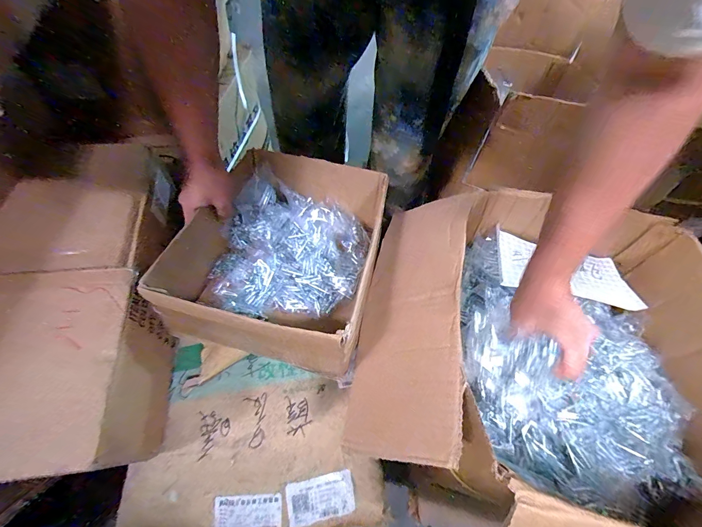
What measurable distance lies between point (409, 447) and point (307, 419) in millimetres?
225

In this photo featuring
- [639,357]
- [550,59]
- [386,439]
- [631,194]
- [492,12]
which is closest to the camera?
[631,194]

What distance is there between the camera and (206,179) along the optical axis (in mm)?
475

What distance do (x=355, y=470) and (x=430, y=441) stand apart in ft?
0.78

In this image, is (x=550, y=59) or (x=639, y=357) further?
(x=550, y=59)

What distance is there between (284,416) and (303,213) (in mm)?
321

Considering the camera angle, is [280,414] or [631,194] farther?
[280,414]

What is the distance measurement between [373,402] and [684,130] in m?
0.40

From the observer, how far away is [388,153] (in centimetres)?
56.0

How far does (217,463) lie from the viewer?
491mm

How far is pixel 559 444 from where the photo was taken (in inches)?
17.88

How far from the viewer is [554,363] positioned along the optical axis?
332mm

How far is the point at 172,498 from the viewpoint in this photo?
478 millimetres

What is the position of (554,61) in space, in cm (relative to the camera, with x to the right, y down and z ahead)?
(55.2, -54.8, 89.9)

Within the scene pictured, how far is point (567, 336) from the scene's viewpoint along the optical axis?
1.096ft

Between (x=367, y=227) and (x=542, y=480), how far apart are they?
1.440 feet

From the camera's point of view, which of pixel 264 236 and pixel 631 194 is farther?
pixel 264 236

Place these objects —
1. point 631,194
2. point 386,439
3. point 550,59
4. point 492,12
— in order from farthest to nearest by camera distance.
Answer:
point 550,59 → point 492,12 → point 386,439 → point 631,194

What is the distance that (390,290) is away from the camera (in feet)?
1.54

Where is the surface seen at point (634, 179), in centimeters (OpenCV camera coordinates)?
(26.7, -7.9, 31.2)

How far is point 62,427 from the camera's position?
1.112 feet

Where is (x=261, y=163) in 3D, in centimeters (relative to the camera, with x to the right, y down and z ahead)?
(-15.2, -16.8, 56.0)

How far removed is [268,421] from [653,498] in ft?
1.71
